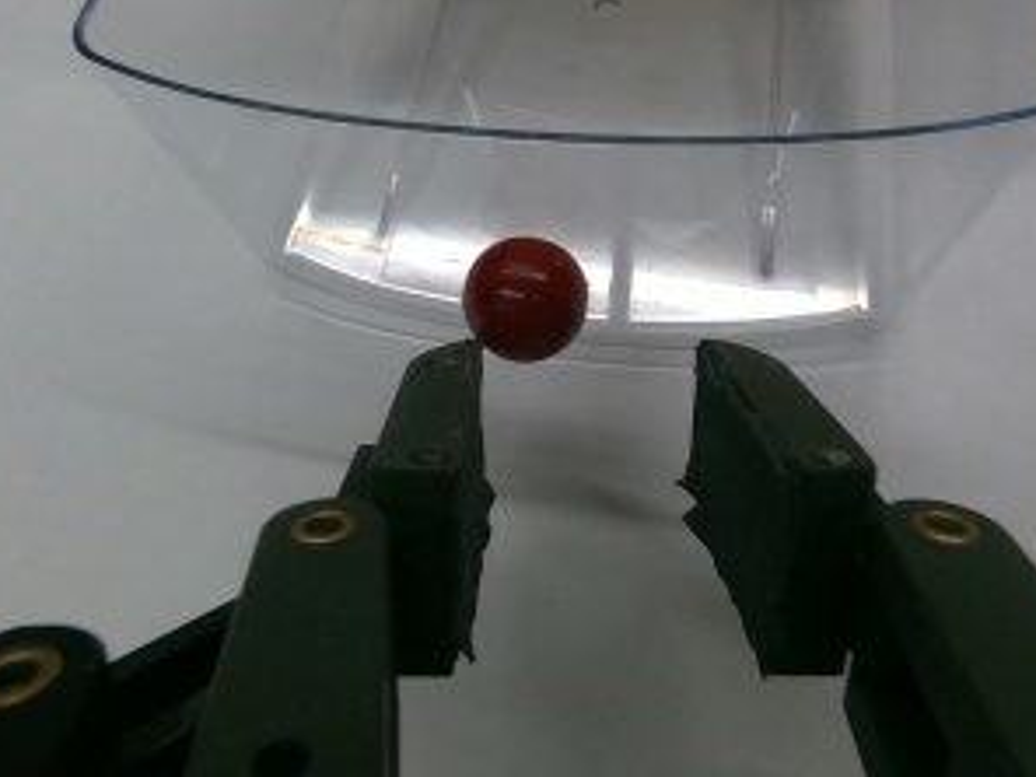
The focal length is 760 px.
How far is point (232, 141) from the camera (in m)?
0.178
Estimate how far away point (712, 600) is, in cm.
11.2
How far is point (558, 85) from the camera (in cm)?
17.9
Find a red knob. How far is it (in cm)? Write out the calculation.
Pixel: (523, 299)
Edges: (463, 301), (586, 301)
Apparent span = 586 − 463 = 123 px
Actual span ≈ 1.6 cm
Distance from the camera = focal length × actual span / apparent span = 760 × 1.6 / 123 = 9.9 cm
